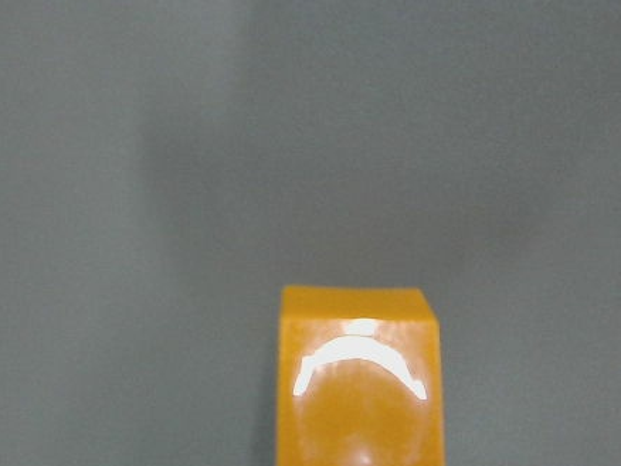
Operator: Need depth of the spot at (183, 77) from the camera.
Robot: Its depth is about 19.0 centimeters.
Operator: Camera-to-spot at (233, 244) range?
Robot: Around 19.5 centimeters.
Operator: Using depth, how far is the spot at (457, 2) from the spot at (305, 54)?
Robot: Approximately 4.6 centimeters.
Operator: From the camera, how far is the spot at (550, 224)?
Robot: 19.4 centimeters or so.
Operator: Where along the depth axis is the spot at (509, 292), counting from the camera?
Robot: 19.6 centimeters from the camera.
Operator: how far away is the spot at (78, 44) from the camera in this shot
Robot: Roughly 18.9 centimeters.
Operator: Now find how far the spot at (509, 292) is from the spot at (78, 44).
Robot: It comes to 14.6 centimeters.
